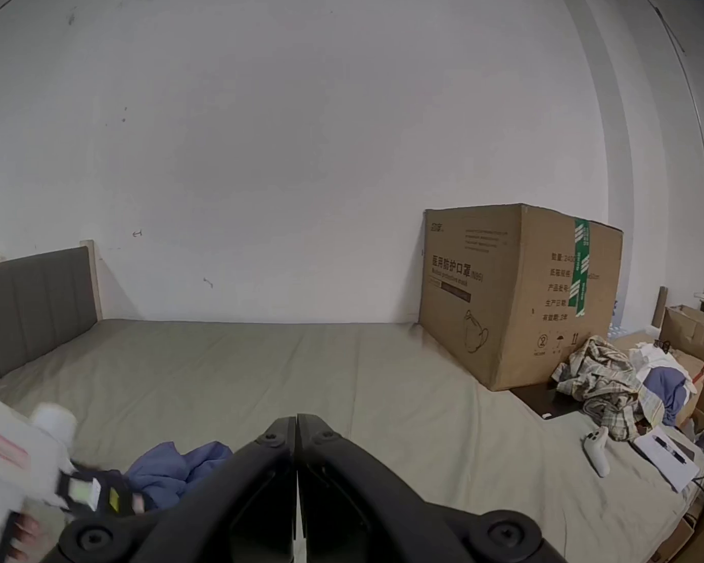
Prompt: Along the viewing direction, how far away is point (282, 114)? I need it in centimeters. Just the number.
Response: 102.3

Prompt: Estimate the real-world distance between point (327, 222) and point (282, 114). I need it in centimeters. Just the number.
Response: 48.3

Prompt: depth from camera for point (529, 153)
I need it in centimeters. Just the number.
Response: 122.0

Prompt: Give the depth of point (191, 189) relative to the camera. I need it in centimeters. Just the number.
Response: 101.8

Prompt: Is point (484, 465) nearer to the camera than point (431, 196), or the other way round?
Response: point (484, 465)

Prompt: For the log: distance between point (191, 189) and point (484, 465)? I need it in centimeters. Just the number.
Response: 128.5

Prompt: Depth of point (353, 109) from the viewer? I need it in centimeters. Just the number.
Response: 106.5

